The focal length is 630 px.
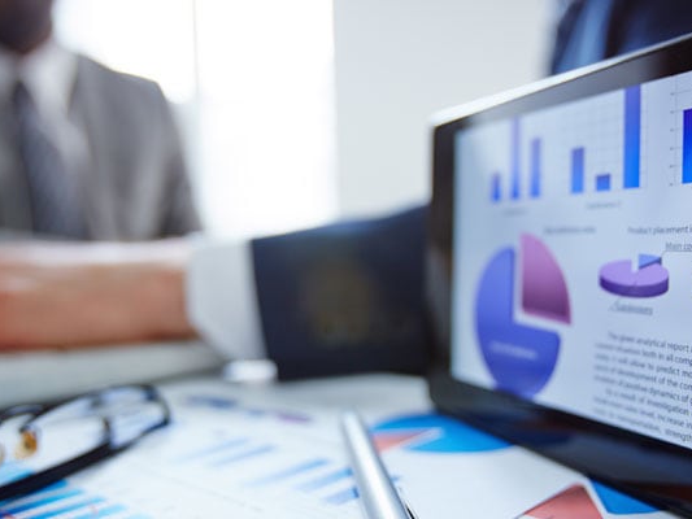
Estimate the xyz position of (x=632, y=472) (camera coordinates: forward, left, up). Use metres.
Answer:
(0.25, -0.11, -0.08)

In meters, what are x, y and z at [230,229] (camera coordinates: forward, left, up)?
(2.39, 0.44, 0.12)

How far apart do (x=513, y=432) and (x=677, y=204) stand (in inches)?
5.4

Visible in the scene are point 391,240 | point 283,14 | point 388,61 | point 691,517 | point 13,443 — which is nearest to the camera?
point 691,517

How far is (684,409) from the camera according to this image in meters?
0.23

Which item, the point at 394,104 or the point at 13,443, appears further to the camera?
the point at 394,104

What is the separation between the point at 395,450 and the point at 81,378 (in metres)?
0.25

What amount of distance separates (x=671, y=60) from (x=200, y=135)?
7.94ft

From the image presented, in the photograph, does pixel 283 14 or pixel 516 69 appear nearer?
pixel 516 69

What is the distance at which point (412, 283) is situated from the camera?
45cm

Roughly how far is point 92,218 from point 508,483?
1114 mm

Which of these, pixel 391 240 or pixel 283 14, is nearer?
pixel 391 240

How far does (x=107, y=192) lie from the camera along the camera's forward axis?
1286 millimetres

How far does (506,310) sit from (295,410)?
17 cm

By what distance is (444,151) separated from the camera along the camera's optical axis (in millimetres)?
351

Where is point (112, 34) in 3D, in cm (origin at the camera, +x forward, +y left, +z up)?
(240, 90, 87)

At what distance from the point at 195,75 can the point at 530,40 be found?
58.2 inches

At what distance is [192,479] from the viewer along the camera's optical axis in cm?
29

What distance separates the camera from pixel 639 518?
232 millimetres

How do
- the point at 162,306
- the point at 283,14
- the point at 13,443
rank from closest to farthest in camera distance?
the point at 13,443 < the point at 162,306 < the point at 283,14

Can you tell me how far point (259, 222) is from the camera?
2.36 metres

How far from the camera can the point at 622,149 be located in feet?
0.82

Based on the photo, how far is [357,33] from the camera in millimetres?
1603
